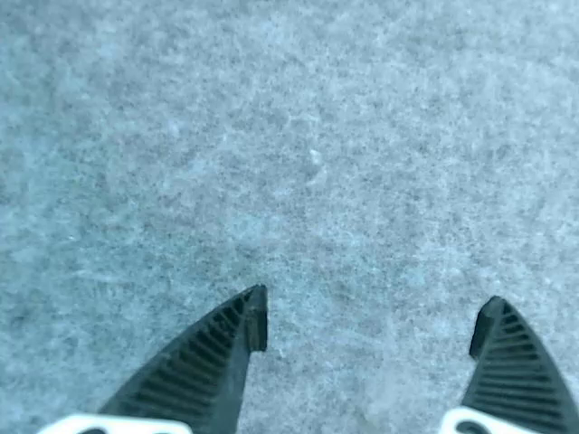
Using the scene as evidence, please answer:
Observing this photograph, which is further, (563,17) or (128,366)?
(563,17)

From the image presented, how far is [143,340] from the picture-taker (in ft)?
0.408

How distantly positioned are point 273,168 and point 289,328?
0.172 ft

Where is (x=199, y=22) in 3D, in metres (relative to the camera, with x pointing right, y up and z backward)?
(-0.034, 0.066, -0.139)

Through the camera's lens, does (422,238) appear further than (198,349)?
Yes

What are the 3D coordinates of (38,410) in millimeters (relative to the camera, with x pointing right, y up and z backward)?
(-76, -56, -118)

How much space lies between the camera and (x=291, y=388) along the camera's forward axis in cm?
12.9

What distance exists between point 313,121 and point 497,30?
8.1 cm

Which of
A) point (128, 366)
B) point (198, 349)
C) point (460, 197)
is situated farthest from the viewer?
point (460, 197)

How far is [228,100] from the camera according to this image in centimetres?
13.6

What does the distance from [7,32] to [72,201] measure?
6.0cm

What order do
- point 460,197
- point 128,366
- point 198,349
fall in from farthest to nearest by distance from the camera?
point 460,197, point 128,366, point 198,349

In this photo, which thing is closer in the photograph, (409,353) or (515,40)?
(409,353)

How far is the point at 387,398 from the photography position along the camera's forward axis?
0.432ft

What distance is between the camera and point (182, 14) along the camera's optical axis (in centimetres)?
13.9

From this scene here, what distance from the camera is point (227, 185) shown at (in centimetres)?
13.3

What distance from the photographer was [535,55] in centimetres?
15.6

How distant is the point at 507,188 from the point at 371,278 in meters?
0.060

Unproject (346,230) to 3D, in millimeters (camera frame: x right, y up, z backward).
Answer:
(16, -4, -137)

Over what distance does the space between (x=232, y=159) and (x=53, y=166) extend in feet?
0.179

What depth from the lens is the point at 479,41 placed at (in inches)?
6.04

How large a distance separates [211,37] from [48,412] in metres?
0.127

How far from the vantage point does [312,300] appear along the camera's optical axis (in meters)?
0.133
